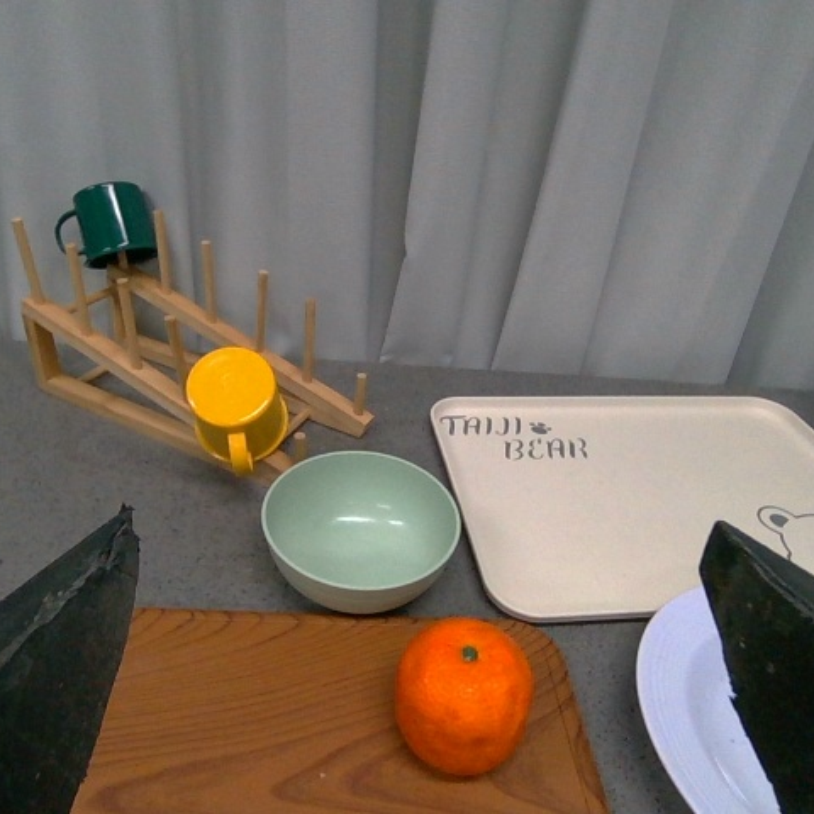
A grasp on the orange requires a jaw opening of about seven centimetres.
